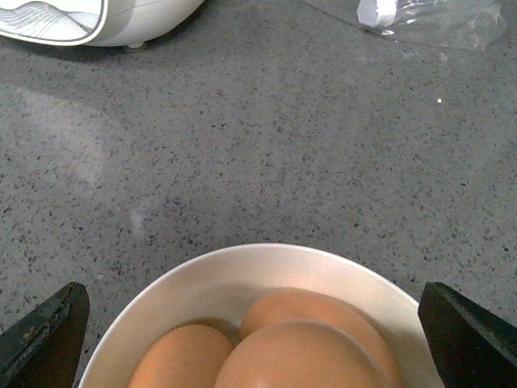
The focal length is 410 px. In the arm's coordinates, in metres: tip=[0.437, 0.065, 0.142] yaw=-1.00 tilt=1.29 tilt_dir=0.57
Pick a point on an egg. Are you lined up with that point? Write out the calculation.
Egg: pixel (297, 382)
Going straight down, the gripper lands at: (239, 344)
Gap right in the image ≈ 0.015 m
Gap up in the image ≈ -0.014 m
Image right, in the arm's axes = (cos(yaw), sin(yaw)) = (cos(-1.00), sin(-1.00)) = (0.540, -0.841)
Image up, in the arm's axes = (-sin(yaw), cos(yaw)) = (0.841, 0.540)
Move = gap right × image right + gap up × image up = 0.015 × (0.540, -0.841) + (-0.014) × (0.841, 0.540) = (-0.004, -0.020) m
Goal = tip + move = (0.437, 0.065) + (-0.004, -0.020) = (0.433, 0.045) m
Length of the move = √((-0.004)² + (-0.020)²) = 0.02040 m
Lined up (within 0.02 m)? 0.02040 ≥ 0.02, so no
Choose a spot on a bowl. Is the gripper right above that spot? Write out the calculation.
Bowl: pixel (213, 289)
Going straight down, the gripper lands at: (239, 344)
Gap right in the image ≈ -0.008 m
Gap up in the image ≈ 0.022 m
Image right, in the arm's axes = (cos(yaw), sin(yaw)) = (cos(-1.00), sin(-1.00)) = (0.540, -0.841)
Image up, in the arm's axes = (-sin(yaw), cos(yaw)) = (0.841, 0.540)
Move = gap right × image right + gap up × image up = -0.008 × (0.540, -0.841) + 0.022 × (0.841, 0.540) = (0.014, 0.019) m
Goal = tip + move = (0.437, 0.065) + (0.014, 0.019) = (0.451, 0.084) m
Length of the move = √(0.014² + 0.019²) = 0.024 m
Lined up (within 0.02 m)? 0.024 ≥ 0.02, so no
